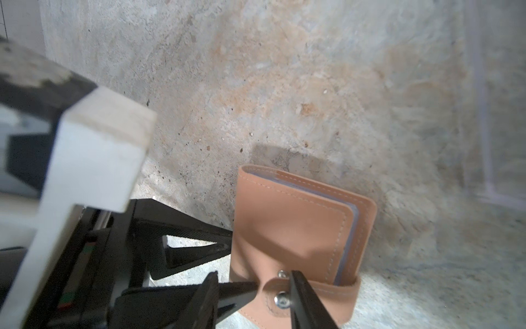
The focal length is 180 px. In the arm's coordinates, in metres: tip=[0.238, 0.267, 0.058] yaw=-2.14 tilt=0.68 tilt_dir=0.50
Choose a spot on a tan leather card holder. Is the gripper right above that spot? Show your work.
Tan leather card holder: at (304, 223)
Spot straight below the gripper: (274, 260)
Gap right in the picture ≈ 0.017 m
Gap up in the picture ≈ 0.025 m
Picture right, in the arm's axes = (cos(yaw), sin(yaw)) = (cos(-2.14), sin(-2.14)) = (-0.539, -0.842)
Picture up, in the arm's axes = (-sin(yaw), cos(yaw)) = (0.842, -0.539)
Move = gap right × picture right + gap up × picture up = 0.017 × (-0.539, -0.842) + 0.025 × (0.842, -0.539) = (0.012, -0.028) m
New position = tip + move = (0.238, 0.267) + (0.012, -0.028) = (0.250, 0.239) m
Length of the move = √(0.012² + (-0.028)²) = 0.030 m
Lined up (within 0.02 m)? 0.030 ≥ 0.02, so no
